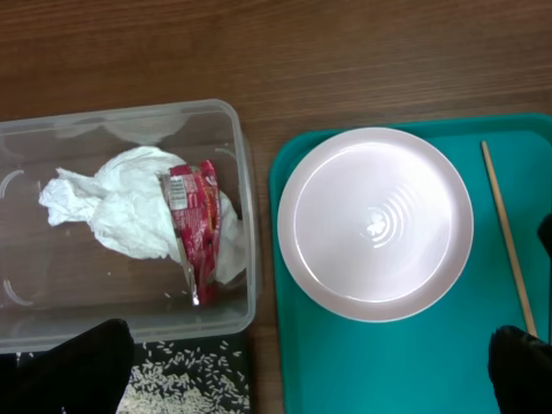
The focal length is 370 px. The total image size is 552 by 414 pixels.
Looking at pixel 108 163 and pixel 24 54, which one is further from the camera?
pixel 24 54

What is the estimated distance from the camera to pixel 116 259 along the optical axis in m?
0.416

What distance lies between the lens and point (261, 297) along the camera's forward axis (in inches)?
15.35

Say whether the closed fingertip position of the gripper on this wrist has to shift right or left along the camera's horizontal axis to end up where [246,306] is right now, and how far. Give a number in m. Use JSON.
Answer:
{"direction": "left", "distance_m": 0.034}

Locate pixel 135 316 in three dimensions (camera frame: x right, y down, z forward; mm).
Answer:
(-137, 108, 380)

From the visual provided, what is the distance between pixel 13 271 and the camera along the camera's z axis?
43.4cm

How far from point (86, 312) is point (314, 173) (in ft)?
0.920

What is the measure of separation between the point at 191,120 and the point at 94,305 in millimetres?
231

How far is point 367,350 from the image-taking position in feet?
1.211

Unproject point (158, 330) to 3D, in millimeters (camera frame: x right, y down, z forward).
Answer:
(-92, 97, 303)

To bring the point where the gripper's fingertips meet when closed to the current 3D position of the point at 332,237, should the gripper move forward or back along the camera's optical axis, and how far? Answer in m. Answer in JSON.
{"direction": "forward", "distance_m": 0.280}

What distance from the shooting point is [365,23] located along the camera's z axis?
1.265ft

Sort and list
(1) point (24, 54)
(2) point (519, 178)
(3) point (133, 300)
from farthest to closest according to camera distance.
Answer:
(1) point (24, 54)
(3) point (133, 300)
(2) point (519, 178)

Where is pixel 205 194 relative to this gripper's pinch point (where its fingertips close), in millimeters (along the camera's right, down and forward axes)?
(-74, -45, 268)

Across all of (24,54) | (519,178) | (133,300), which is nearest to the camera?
(519,178)

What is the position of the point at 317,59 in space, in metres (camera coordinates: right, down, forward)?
(0.045, -0.156, 0.392)

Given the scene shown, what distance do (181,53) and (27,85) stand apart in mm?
179

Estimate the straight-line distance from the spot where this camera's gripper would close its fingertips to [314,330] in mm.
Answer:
299

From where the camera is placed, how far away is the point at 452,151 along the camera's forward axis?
36.3 centimetres

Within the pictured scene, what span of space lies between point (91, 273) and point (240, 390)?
0.202 metres

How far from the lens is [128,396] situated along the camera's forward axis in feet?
1.323

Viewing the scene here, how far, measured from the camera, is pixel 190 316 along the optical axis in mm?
340

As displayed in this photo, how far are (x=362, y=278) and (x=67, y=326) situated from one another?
287 millimetres

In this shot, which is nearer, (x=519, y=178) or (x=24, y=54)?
(x=519, y=178)

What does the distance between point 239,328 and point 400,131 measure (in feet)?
0.770

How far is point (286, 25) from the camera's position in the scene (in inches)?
15.69
